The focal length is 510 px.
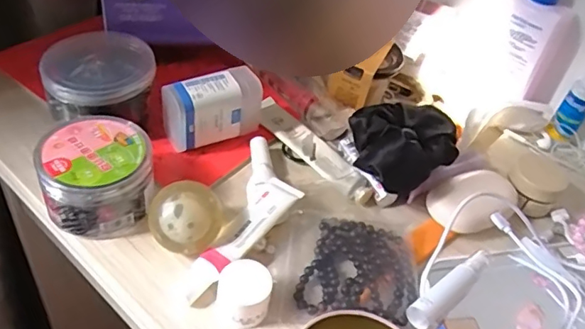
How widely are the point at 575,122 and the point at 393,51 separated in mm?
216

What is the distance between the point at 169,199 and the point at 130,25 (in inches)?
9.04

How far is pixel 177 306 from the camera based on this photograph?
1.193 feet

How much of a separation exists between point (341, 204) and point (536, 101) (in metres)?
0.30

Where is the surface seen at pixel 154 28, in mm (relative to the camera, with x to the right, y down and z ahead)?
(-143, -140, 530)

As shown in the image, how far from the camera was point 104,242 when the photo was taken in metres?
0.40

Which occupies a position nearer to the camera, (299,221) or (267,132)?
(299,221)

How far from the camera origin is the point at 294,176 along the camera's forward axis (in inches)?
18.81

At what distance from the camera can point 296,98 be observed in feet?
1.73

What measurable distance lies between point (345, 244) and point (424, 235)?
8.1 centimetres

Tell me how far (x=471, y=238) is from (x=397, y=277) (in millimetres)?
97

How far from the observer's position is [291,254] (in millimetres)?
418

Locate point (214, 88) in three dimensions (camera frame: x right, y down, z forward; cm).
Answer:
(-6.9, -6.7, 45.3)

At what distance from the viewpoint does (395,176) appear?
436 mm

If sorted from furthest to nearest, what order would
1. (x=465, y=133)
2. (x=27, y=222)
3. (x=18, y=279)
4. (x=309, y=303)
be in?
1. (x=18, y=279)
2. (x=27, y=222)
3. (x=465, y=133)
4. (x=309, y=303)

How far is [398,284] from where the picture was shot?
1.323 feet

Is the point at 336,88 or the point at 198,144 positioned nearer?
the point at 198,144

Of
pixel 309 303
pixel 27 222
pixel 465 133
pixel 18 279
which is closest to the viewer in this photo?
pixel 309 303

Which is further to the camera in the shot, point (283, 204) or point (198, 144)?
point (198, 144)

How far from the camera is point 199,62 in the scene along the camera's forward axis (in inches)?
22.20

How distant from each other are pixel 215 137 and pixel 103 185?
0.13 metres

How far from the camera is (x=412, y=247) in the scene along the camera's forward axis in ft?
1.42

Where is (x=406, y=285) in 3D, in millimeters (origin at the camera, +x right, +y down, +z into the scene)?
(89, 95, 403)
